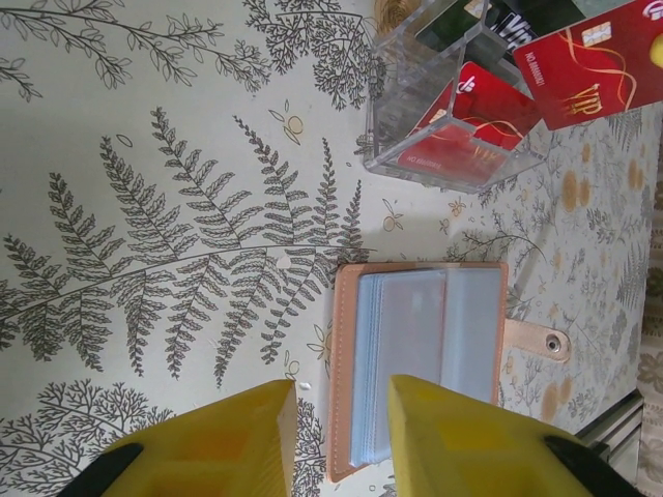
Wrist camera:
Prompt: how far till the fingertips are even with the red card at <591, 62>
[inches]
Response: 3.9 inches.

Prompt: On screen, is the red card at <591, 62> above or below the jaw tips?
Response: Above.

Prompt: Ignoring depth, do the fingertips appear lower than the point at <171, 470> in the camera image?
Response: No.

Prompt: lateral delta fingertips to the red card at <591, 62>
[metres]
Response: Right: 0.096 metres.

